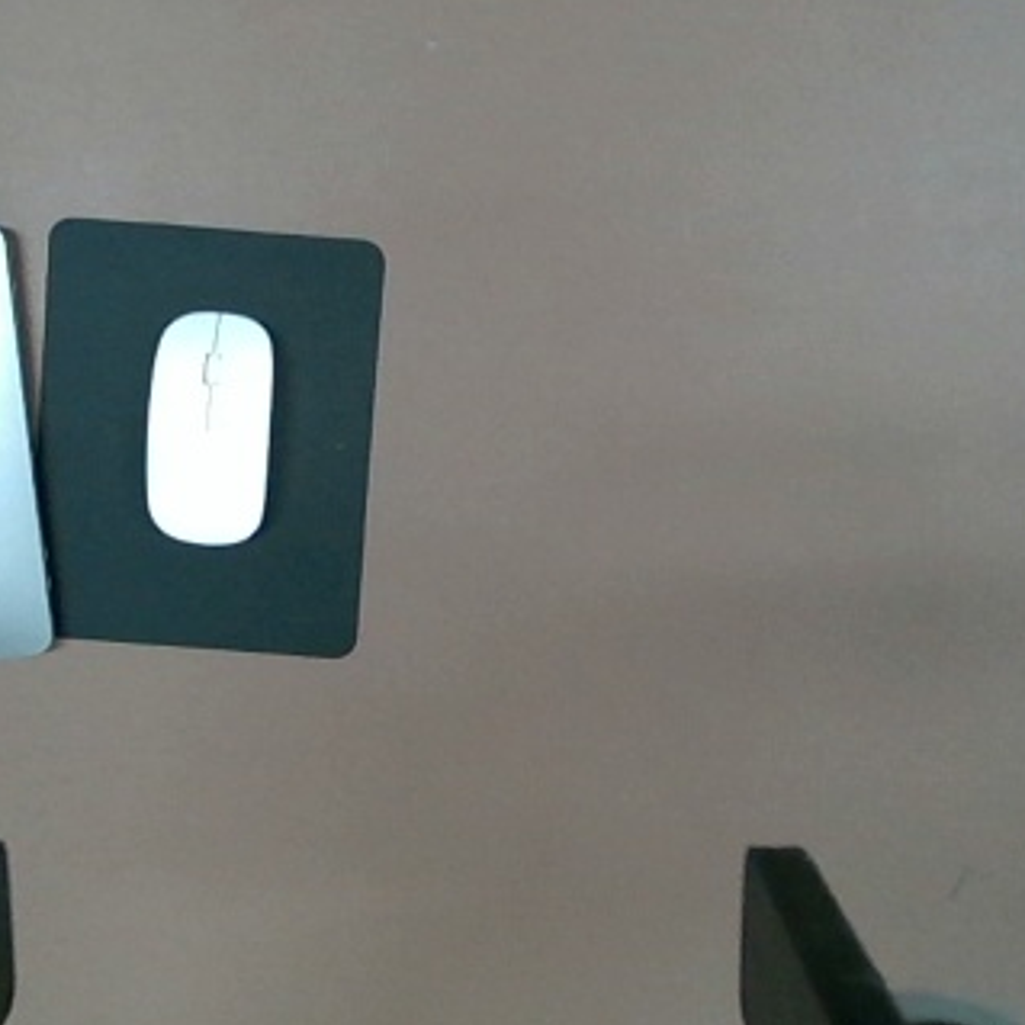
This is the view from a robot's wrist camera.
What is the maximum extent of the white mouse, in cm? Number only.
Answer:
11.3
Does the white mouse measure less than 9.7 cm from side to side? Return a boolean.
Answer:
true
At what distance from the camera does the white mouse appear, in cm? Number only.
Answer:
60.0
